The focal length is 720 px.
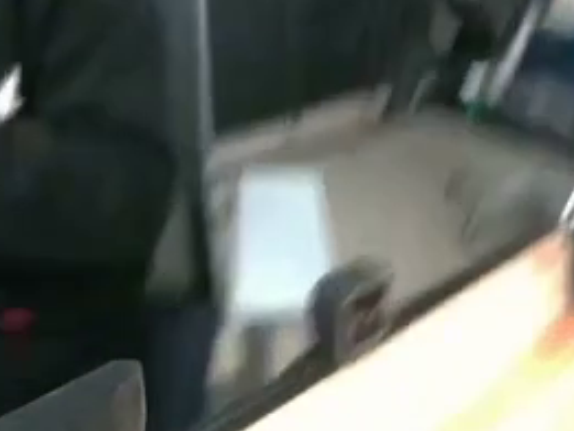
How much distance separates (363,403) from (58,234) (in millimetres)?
233

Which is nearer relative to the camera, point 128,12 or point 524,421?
point 524,421

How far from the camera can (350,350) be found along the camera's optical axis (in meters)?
0.446

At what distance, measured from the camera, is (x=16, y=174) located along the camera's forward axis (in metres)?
0.477

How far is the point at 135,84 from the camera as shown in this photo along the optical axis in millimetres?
526

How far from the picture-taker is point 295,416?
1.385 ft

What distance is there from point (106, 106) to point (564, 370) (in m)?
0.361

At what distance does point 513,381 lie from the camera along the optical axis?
451mm

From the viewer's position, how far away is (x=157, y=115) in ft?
1.757

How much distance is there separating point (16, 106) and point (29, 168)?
0.069 meters

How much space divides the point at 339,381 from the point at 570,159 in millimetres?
462

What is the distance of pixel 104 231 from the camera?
1.678 ft

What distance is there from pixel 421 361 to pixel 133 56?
0.292 m

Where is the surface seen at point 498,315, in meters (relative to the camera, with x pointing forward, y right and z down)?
(0.516, 0.157, 0.074)

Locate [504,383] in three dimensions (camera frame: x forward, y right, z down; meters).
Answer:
(0.449, 0.142, 0.109)

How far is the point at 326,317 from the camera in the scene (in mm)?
433

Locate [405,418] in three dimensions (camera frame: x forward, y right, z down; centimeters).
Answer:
(42.1, 7.2, 12.3)

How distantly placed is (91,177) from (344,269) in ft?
0.609

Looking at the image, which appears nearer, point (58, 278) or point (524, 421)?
point (524, 421)

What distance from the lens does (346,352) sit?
17.43 inches
